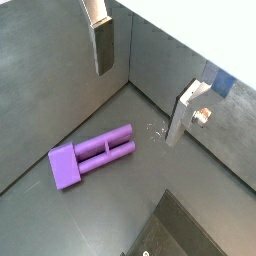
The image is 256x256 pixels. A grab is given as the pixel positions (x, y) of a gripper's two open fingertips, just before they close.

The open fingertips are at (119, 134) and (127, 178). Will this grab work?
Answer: No

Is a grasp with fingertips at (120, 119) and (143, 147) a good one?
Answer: No

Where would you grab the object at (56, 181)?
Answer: [[80, 138], [101, 178]]

